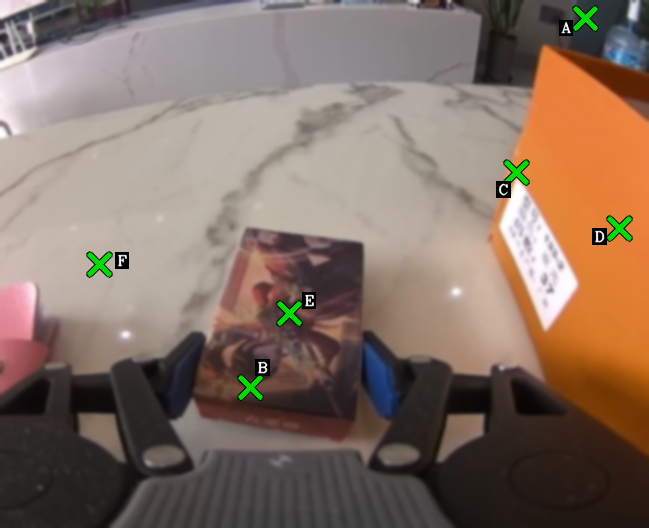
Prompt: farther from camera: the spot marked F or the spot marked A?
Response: spot marked A

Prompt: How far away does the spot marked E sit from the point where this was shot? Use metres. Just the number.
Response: 0.131

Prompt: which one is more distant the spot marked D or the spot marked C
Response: spot marked C

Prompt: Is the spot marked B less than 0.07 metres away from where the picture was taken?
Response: No

